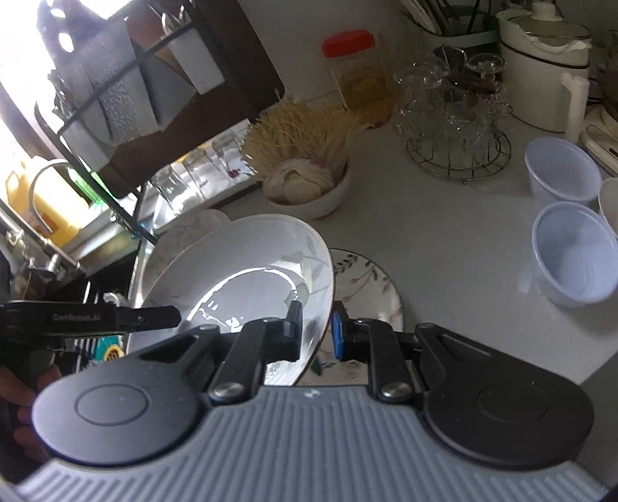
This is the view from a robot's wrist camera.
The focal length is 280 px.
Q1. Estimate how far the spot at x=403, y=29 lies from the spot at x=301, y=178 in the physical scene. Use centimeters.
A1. About 38.2 cm

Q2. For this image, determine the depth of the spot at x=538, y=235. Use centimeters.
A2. About 22.0 cm

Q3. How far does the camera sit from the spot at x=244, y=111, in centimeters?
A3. About 38.5 cm

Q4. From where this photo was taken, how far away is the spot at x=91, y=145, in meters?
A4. About 0.327 m

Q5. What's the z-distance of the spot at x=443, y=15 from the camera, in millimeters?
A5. About 352 mm

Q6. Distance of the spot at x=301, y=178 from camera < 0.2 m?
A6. No

